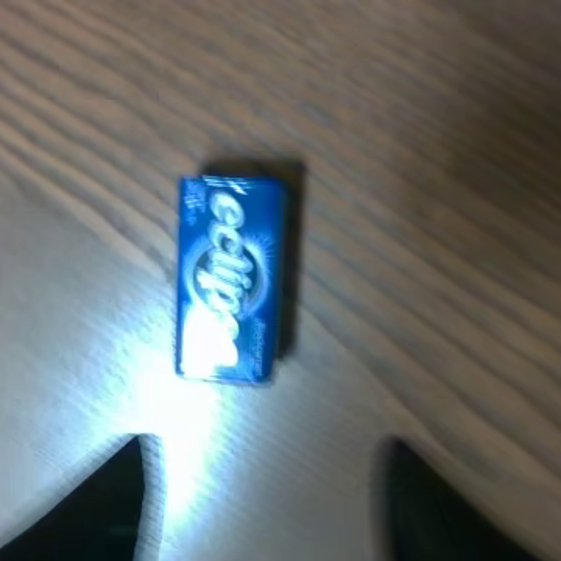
Operator: image from the wrist: is it up or down to get on the blue Eclipse mint box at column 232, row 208
Robot: up
Operator: Measured only along the gripper's pointing direction, how far away from the fingertips is the blue Eclipse mint box? No need to be exact.
Robot: 4 inches
Operator: What direction, left or right, puts the gripper in line with the blue Eclipse mint box?
Robot: left
